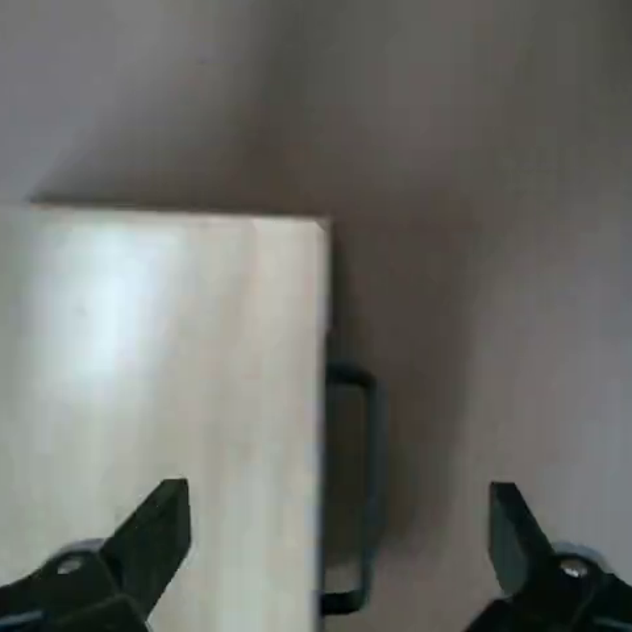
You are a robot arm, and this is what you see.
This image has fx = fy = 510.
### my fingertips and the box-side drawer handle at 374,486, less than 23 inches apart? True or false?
true

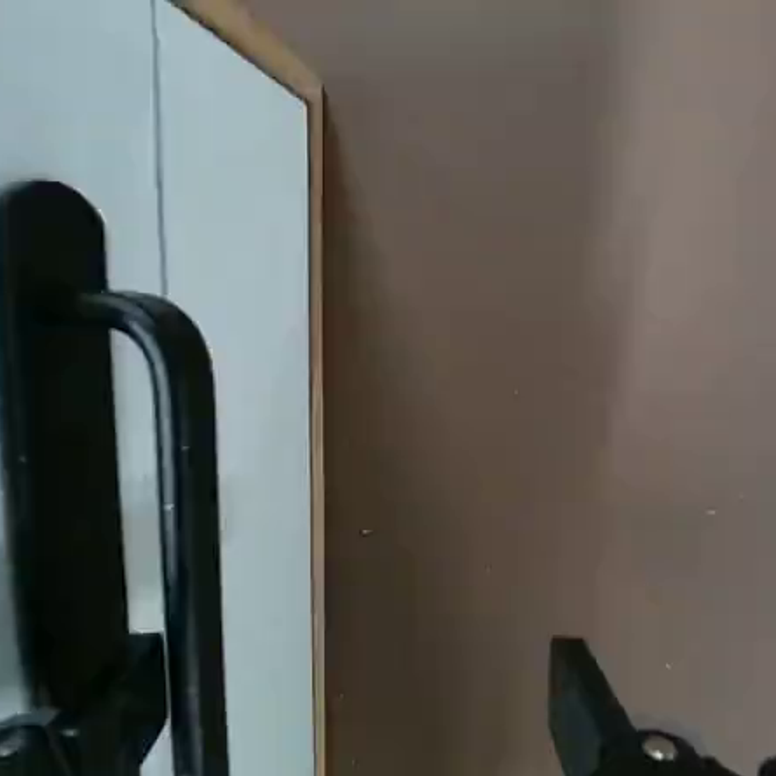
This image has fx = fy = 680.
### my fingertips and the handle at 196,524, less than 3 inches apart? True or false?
true

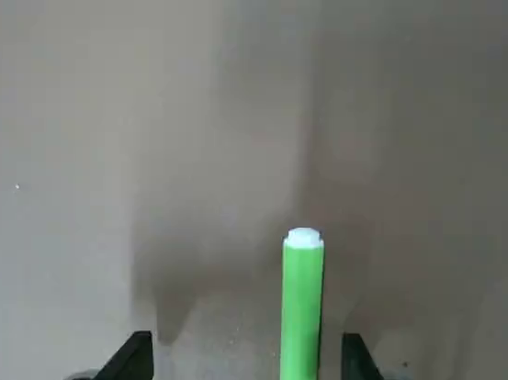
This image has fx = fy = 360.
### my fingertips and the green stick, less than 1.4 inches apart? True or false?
true

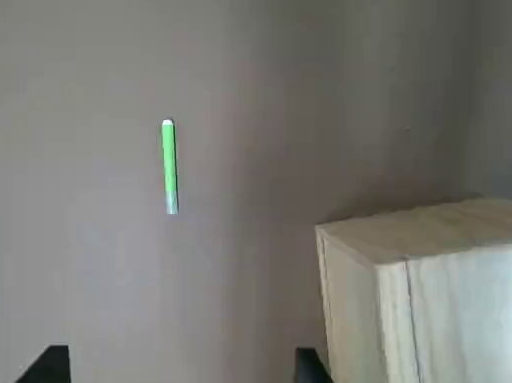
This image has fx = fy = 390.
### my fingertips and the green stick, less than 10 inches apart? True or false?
false

